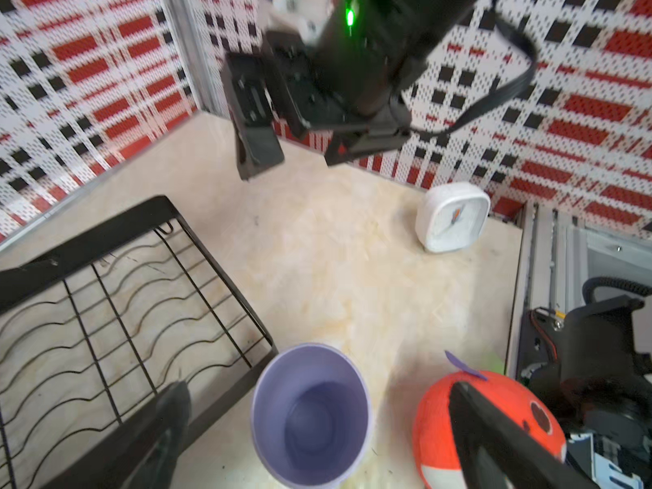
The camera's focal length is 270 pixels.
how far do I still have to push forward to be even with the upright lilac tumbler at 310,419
12.1 centimeters
